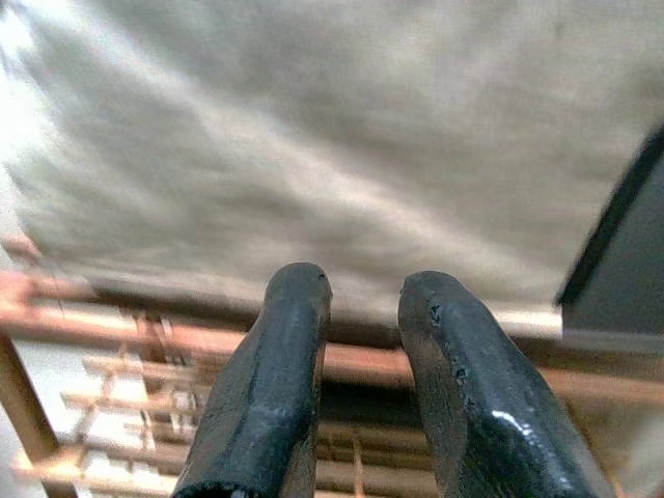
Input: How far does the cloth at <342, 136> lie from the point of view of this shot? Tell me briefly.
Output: 20.5 cm.
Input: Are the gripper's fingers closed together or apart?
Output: They're apart, with a gap between the tips.
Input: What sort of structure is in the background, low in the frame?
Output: a rack with horizontal bars
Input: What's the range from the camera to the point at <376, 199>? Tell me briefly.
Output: Somewhere near 22.1 cm.
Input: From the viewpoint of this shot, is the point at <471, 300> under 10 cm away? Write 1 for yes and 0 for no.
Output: 1
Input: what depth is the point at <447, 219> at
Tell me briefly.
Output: Roughly 22.8 cm from the viewpoint.
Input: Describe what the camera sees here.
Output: Two dark gripper fingers point toward a pale, wrinkled, fabric-like sheet above a brownish rack of bars, with a dark flat-sided object at the right edge.
